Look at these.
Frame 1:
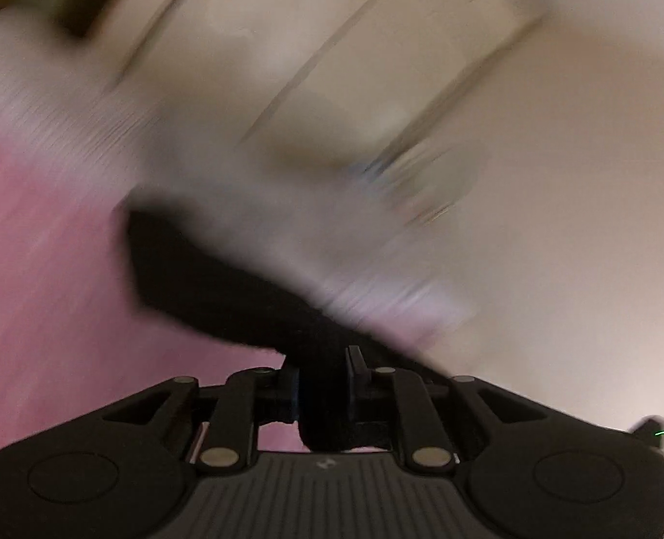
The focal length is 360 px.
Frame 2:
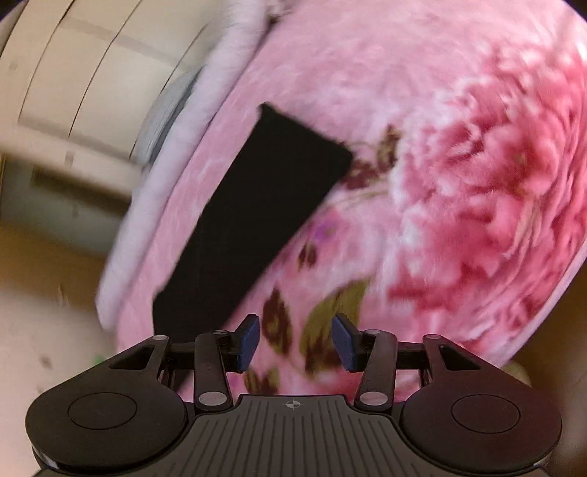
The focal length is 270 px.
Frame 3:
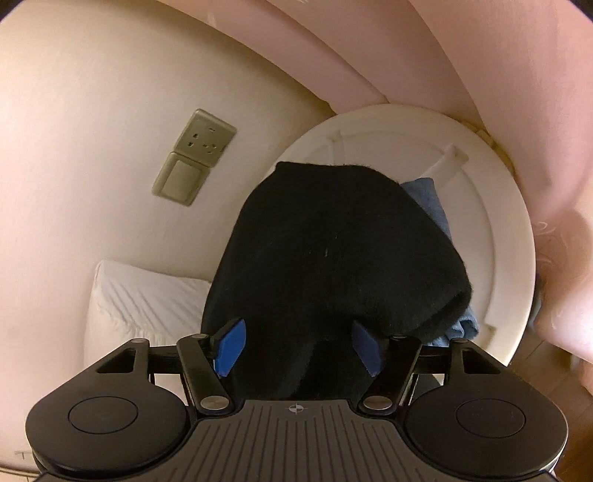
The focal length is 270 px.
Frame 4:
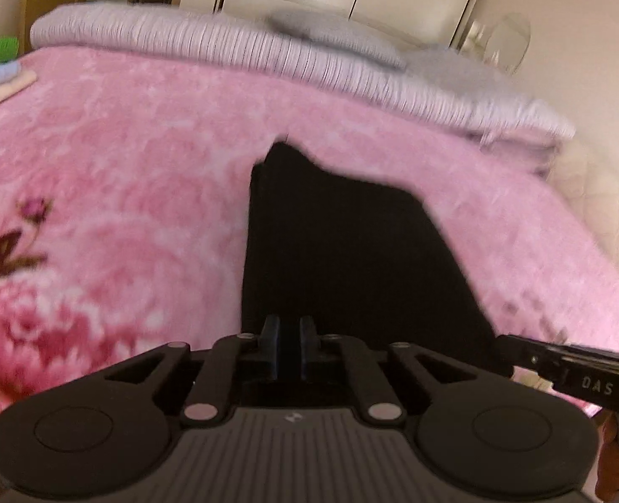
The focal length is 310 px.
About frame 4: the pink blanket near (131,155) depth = 1 foot
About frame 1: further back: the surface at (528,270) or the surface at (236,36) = the surface at (236,36)
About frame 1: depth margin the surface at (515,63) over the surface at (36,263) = 4 feet
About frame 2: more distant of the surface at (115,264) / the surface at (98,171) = the surface at (98,171)
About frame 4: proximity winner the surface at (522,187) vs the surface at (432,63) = the surface at (522,187)
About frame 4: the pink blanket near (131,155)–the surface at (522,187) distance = 3 feet
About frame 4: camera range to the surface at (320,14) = 3 feet
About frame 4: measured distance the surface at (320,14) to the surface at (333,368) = 4 feet
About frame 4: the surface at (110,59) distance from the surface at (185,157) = 2 feet
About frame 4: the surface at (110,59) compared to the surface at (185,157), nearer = the surface at (185,157)
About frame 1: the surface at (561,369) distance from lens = 4 feet
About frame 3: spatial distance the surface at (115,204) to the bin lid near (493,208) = 2 feet
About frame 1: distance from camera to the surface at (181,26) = 5 feet
